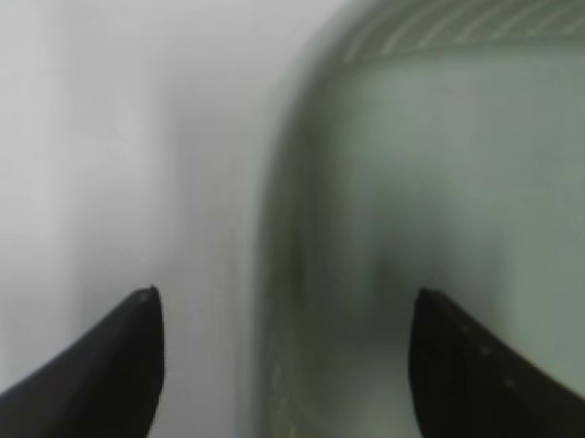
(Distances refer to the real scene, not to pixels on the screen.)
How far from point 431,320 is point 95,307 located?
9.9cm

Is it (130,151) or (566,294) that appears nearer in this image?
(130,151)

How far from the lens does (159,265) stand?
15.7cm

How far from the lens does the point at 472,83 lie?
141 millimetres

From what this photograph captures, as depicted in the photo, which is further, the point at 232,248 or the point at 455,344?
the point at 232,248

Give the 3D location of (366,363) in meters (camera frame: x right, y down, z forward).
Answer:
(0.022, 0.042, 0.161)

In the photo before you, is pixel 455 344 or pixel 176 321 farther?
pixel 176 321

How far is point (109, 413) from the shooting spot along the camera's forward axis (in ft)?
0.292

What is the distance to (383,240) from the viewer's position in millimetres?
157

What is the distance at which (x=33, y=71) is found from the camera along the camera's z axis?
0.140 metres

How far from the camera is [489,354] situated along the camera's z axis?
92 millimetres

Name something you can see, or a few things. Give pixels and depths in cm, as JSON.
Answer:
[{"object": "basket", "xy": [449, 182], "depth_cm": 15.1}]

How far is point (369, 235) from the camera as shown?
0.156 metres

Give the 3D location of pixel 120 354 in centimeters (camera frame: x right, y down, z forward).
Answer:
(-2.9, 2.3, 9.3)

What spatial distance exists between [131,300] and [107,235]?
49 mm

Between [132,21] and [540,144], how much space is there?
0.115 meters

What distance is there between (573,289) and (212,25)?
5.22 inches

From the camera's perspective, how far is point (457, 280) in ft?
0.535
